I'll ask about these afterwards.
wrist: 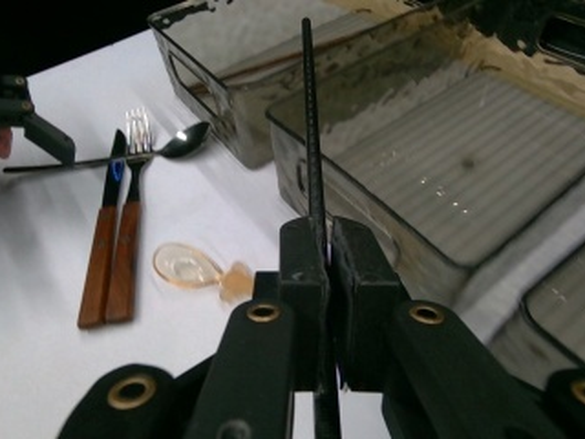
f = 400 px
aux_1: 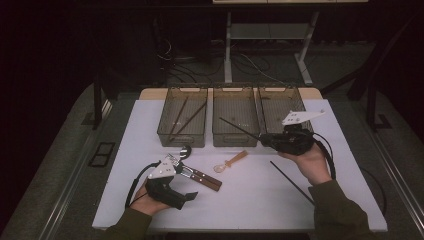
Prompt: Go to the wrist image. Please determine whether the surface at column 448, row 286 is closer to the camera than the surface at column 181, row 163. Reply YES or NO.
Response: YES

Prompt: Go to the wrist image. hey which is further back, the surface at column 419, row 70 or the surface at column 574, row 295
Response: surface at column 419, row 70

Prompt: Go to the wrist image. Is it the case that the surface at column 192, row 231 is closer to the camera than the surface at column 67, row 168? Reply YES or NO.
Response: YES

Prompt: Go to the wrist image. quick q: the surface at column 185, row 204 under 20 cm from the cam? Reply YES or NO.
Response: NO

